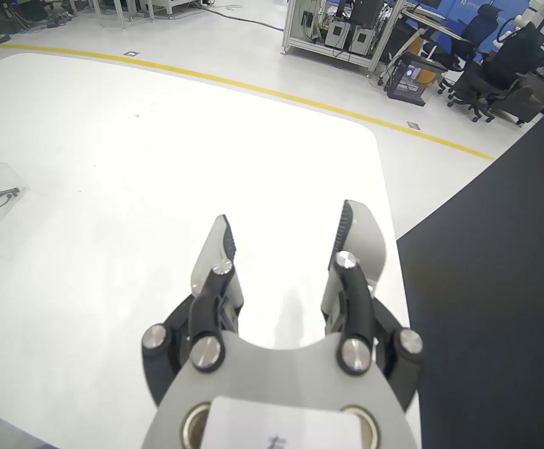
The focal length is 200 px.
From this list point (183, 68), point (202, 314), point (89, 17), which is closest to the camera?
point (202, 314)

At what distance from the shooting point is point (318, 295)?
0.238 meters

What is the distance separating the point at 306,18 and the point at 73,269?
11.009ft

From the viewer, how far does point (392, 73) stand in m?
2.465

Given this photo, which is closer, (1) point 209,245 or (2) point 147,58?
(1) point 209,245

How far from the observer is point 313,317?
22.2cm

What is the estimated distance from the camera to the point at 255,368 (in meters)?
0.055

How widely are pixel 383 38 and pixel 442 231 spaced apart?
3004 mm

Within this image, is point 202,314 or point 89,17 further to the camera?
point 89,17

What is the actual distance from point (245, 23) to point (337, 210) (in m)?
4.559

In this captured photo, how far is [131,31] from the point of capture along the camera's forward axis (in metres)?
2.485

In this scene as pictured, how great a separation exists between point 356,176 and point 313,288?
23.4cm

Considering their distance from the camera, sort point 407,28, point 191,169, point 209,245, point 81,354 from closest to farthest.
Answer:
point 209,245 < point 81,354 < point 191,169 < point 407,28

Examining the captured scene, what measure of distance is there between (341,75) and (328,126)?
2835mm

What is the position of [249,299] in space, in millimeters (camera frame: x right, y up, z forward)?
(-36, -95, 220)

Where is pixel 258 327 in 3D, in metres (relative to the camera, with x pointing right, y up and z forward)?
(-0.025, -0.118, 0.206)

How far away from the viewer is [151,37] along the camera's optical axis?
2.430 meters

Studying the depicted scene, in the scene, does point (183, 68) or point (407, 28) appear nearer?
point (183, 68)

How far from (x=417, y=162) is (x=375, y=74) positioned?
1945 mm

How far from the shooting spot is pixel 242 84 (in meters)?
2.053

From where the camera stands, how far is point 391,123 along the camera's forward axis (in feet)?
6.992

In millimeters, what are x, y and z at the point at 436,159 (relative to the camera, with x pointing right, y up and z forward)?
(1403, 495, 1863)

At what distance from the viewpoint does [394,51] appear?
8.322 feet
